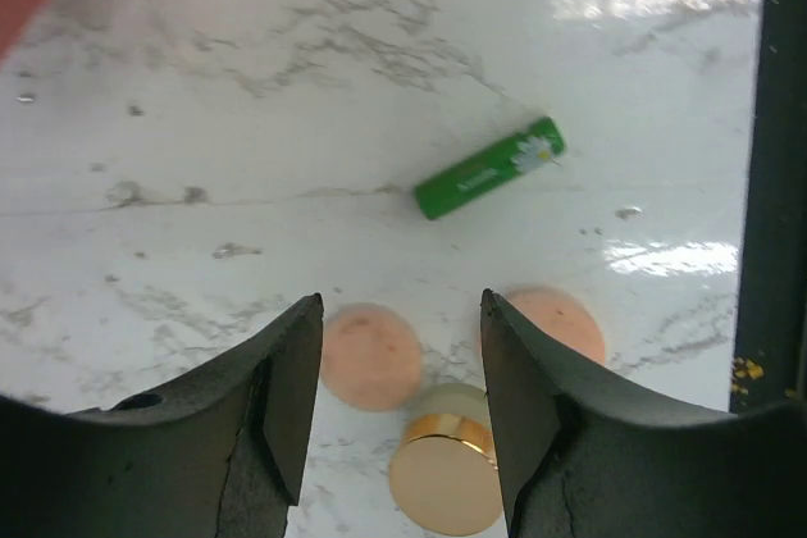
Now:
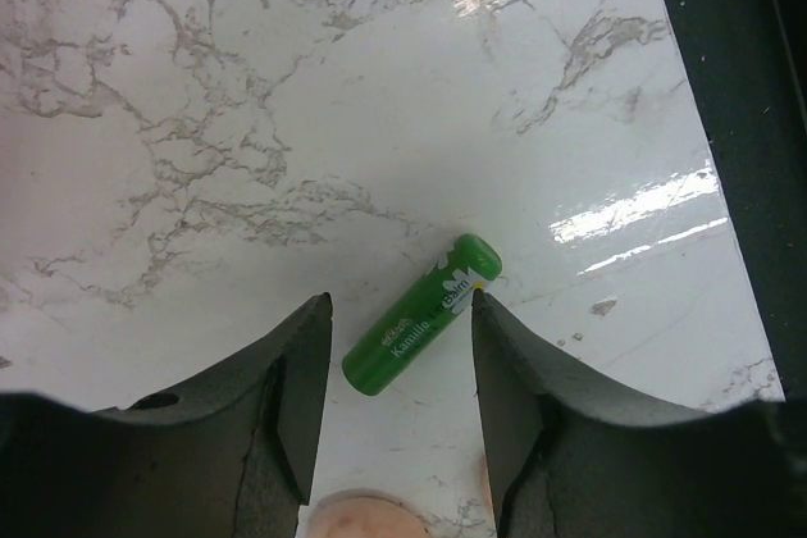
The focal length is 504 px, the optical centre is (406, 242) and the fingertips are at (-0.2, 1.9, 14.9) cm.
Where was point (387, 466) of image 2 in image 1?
[409, 293]
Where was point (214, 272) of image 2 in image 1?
[338, 89]
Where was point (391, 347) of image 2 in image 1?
[459, 181]
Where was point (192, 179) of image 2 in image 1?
[351, 9]
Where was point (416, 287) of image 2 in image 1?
[493, 148]
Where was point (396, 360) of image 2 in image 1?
[460, 195]
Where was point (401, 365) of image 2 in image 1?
[463, 201]
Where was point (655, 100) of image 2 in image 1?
[725, 62]
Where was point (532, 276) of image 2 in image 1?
[583, 171]
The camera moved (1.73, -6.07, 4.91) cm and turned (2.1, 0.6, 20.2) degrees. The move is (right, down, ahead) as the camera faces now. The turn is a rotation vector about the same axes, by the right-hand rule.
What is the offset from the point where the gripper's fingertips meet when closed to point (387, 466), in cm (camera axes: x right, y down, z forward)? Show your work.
In image 1: (409, 293)
Lens distortion: small
Corrected for the turn = (409, 293) rotated by (-2.1, -0.6, -20.2) degrees = (425, 308)
Parallax in y = 308 - 466 = -158 px
Pixels from centre = 308 - 242 = 66 px
Depth = (focal length * move down - pixels from centre * move ahead) / parallax = (504 * (-6.07) - 66 * 4.91) / (-158) = (-3059.28 - 324.06) / (-158) = -3383.34 / (-158) = 21.4 cm
Right of the camera = (x - centre x) * depth / focal length = (387 - 406) * 21.4 / 504 = -0.8 cm
Down from the camera = (y - centre y) * depth / focal length = (466 - 242) * 21.4 / 504 = 9.5 cm
From the fingertips = (right, down, depth) - fingertips = (-0.8, 9.5, 21.4) - (-0.2, 1.9, 14.9) = (-0.6, 7.6, 6.5) cm
Between the fingers? no
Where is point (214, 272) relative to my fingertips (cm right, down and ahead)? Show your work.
In image 1: (338, 89)
Lens distortion: small
Corrected for the turn = (338, 89) rotated by (-2.1, -0.6, -20.2) degrees = (288, 142)
Parallax in y = 142 - 272 = -130 px
Pixels from centre = 142 - 242 = -100 px
Depth = (focal length * move down - pixels from centre * move ahead) / parallax = (504 * (-6.07) - (-100) * 4.91) / (-130) = (-3059.28 - (-491)) / (-130) = -2568.28 / (-130) = 19.8 cm
Right of the camera = (x - centre x) * depth / focal length = (214 - 406) * 19.8 / 504 = -7.5 cm
Down from the camera = (y - centre y) * depth / focal length = (272 - 242) * 19.8 / 504 = 1.2 cm
From the fingertips = (right, down, depth) - fingertips = (-7.5, 1.2, 19.8) - (-0.2, 1.9, 14.9) = (-7.3, -0.7, 4.9) cm
Between the fingers? no
